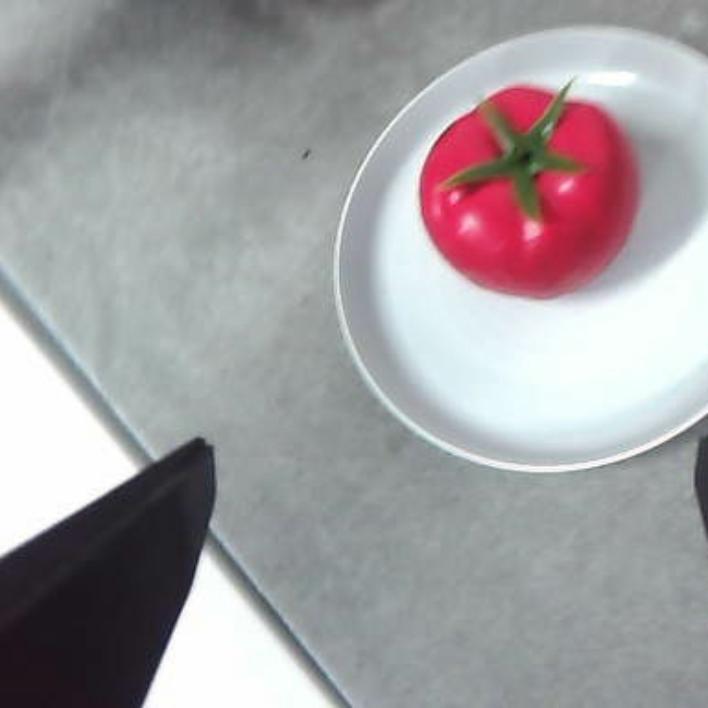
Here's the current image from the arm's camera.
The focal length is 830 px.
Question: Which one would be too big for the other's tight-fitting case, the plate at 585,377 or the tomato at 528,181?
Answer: the plate

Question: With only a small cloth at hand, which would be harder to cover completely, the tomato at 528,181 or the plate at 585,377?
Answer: the plate

